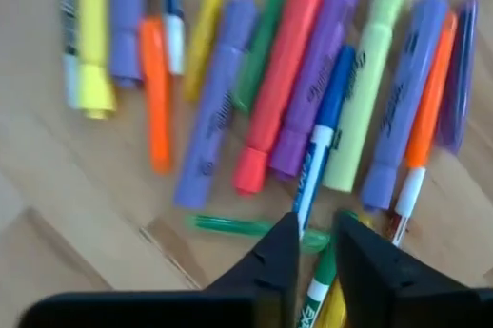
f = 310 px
Find the gripper displacement, left-right and up-down in the camera view, that aligns it with the blue-and-white marker at (326, 122). A rough figure will do. Write numbers in words. -> ten millimetres to the right, twenty-one millimetres up
The green marker at (257, 57): lateral and vertical shift needed to align the TCP? A rough figure will do. Write numbers in words. -> twenty-eight millimetres to the left, fifty-five millimetres up
Along the direction of approach, how far does the green marker at (257, 57) lie ahead of the tips? A rough figure will do. Write numbers in words. -> eighty-five millimetres
